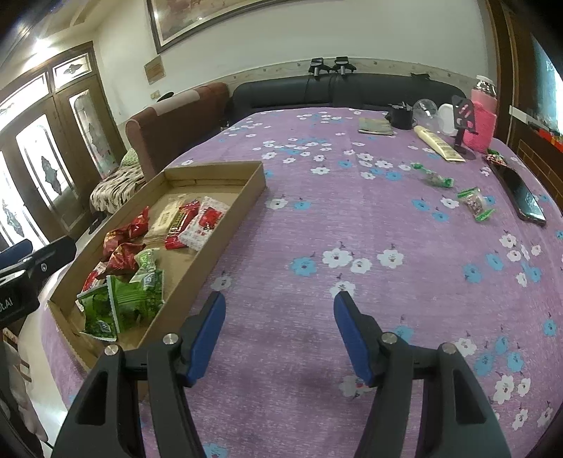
Camera distance of the spot at pixel <159, 351>?
A: 6 centimeters
B: 3 centimeters
A: 6 centimeters
Which one is farther, camera-wise: the spot at pixel <252, 298> or the spot at pixel <281, 123>?
A: the spot at pixel <281, 123>
B: the spot at pixel <252, 298>
A: the spot at pixel <281, 123>
Depth reading at the spot at pixel <295, 304>?
A: 10 centimeters
B: 16 centimeters
B: 16 centimeters
